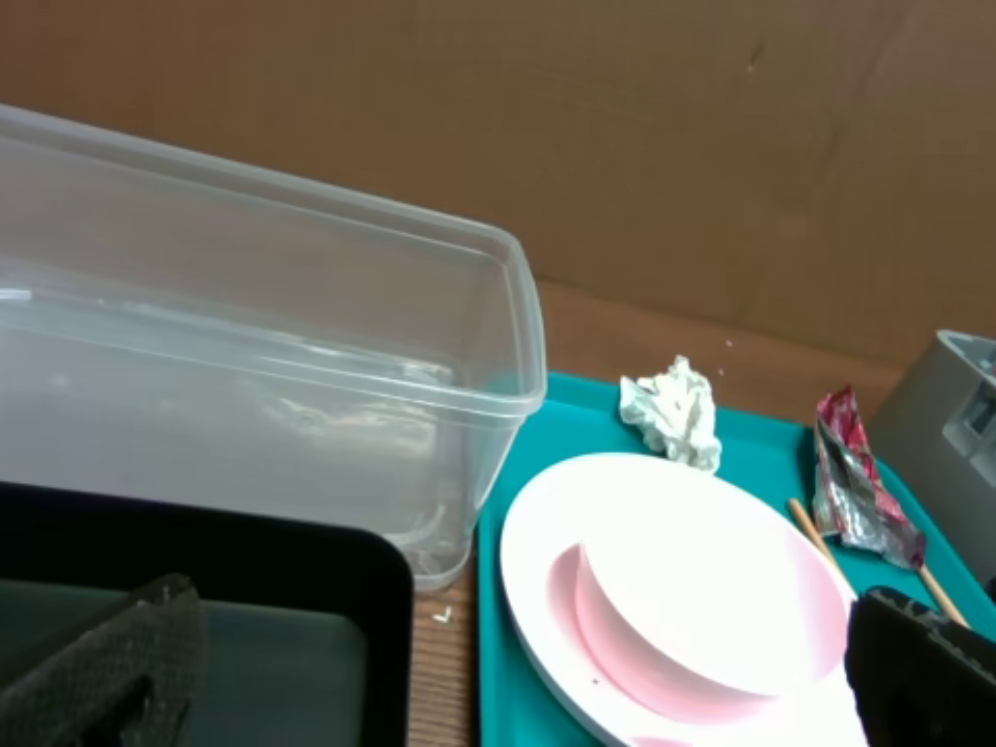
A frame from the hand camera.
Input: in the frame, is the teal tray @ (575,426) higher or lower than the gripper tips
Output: higher
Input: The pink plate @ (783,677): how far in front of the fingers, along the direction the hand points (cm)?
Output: 11.4
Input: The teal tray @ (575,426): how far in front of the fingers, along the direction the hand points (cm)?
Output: 30.5
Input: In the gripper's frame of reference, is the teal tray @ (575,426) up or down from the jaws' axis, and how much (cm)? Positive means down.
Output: 14.9
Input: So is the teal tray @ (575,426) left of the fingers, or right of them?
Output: right
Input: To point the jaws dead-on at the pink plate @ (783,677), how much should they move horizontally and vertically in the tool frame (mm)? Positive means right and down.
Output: (100, 150)
